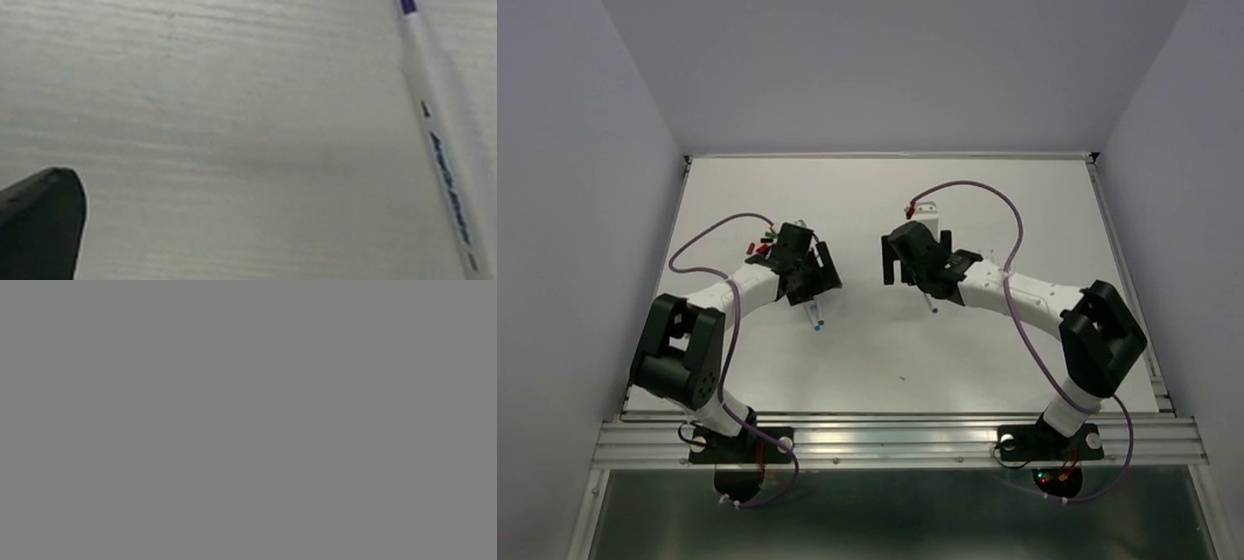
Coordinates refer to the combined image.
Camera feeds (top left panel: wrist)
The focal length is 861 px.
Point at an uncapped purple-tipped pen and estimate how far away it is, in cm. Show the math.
Pixel: (465, 188)
Endpoints: (439, 191), (493, 174)
Apparent span = √((493 - 439)² + (191 - 174)²) = 57 px
True span ≈ 1.6 cm
Distance from the camera = focal length × true span / apparent span = 861 × 1.6 / 57 = 24.2 cm
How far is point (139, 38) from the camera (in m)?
0.243
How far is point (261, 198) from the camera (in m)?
0.243
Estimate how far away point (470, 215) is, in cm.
23.7
